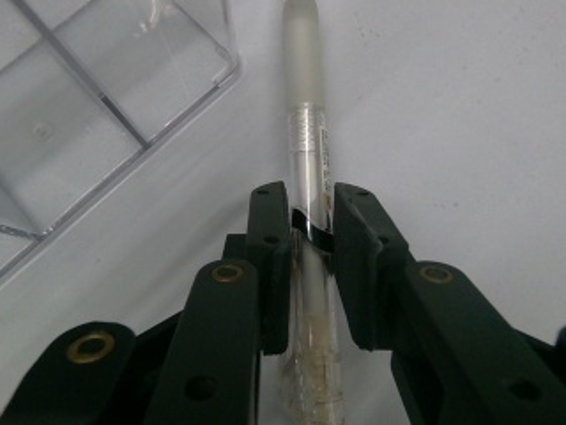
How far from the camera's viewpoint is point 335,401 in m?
0.090

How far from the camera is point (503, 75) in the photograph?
0.127m

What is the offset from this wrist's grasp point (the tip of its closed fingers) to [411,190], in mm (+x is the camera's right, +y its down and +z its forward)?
(30, -9, 7)

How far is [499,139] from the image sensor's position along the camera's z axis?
122 mm

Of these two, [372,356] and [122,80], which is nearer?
[372,356]

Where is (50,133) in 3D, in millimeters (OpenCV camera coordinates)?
(-75, -25, 123)

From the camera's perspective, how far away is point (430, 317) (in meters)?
0.061

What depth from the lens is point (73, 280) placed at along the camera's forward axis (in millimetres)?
113

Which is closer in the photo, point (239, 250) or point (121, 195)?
point (239, 250)

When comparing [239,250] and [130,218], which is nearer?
[239,250]

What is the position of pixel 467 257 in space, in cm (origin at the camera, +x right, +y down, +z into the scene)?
(5.5, 1.3, 11.4)

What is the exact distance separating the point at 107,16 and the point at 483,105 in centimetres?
13.1

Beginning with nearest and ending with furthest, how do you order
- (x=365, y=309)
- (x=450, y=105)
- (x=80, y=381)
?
(x=80, y=381)
(x=365, y=309)
(x=450, y=105)

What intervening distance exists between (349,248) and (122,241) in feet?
0.229

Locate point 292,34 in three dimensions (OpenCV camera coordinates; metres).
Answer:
(0.003, -0.058, 0.125)

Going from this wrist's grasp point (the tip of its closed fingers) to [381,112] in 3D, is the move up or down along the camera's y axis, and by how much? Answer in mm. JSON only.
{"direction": "up", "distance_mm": 34}

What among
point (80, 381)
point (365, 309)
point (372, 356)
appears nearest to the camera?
point (80, 381)

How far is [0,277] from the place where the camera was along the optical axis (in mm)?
113

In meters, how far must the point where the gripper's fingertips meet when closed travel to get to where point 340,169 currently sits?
0.019

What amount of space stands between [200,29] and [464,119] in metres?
0.093

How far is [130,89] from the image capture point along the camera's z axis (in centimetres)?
12.6

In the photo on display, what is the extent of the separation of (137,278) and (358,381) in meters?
0.070

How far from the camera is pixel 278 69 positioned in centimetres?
12.8

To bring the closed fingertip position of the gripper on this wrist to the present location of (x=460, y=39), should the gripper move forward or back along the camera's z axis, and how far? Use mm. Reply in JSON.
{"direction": "forward", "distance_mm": 19}

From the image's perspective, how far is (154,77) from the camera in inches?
4.97

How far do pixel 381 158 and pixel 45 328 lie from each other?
0.112m

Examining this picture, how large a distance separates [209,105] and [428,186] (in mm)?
75
